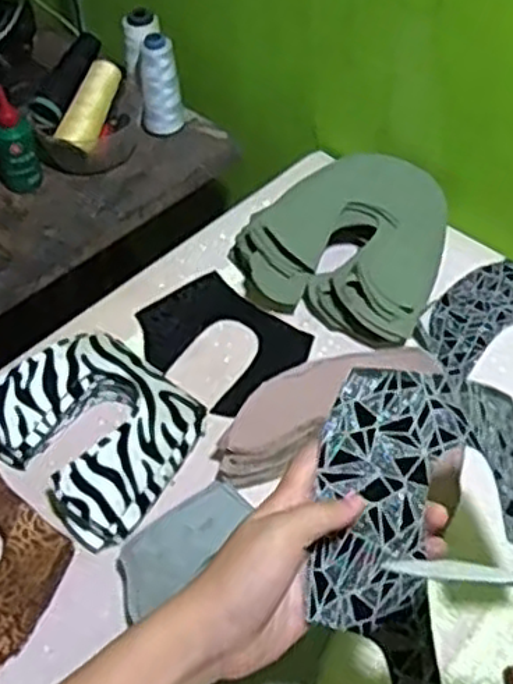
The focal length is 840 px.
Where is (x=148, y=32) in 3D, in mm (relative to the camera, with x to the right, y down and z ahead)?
(-115, -330, 877)

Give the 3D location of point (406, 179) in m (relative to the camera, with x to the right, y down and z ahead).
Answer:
(0.143, -0.156, 0.796)

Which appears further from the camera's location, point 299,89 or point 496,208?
point 299,89

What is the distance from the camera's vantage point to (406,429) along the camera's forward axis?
17.72 inches

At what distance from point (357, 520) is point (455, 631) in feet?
0.63

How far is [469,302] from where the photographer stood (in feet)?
2.46

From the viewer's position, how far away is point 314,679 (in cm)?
55.5

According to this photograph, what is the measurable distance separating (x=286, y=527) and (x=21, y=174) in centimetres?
57.9

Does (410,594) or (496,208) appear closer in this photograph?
(410,594)

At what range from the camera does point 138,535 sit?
619 mm

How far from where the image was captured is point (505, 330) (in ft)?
2.43

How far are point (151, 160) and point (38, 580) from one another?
47.9 centimetres

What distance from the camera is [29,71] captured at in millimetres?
996

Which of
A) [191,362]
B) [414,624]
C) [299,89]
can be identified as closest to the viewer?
[414,624]

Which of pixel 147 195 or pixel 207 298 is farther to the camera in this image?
pixel 147 195

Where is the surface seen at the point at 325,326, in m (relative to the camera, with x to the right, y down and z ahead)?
(0.062, -0.015, 0.758)

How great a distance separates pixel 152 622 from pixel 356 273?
0.40 m

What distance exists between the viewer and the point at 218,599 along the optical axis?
1.309 feet

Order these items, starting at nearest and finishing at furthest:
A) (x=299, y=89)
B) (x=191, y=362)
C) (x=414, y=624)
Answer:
(x=414, y=624), (x=191, y=362), (x=299, y=89)

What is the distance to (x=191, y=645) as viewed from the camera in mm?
395

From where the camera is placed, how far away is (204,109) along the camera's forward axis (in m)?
1.00

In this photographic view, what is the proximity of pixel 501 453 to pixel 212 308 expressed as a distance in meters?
0.34

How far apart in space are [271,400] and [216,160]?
372 millimetres
